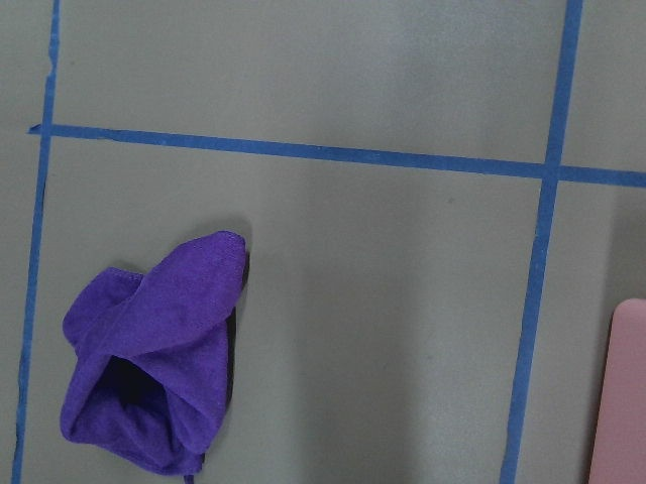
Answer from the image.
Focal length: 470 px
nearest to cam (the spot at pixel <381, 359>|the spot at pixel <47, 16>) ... the spot at pixel <381, 359>
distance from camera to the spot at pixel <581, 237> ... 31 cm
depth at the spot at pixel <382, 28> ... 33 cm
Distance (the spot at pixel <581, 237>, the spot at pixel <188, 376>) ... 28 cm
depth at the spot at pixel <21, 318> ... 41 cm
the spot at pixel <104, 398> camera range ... 32 cm
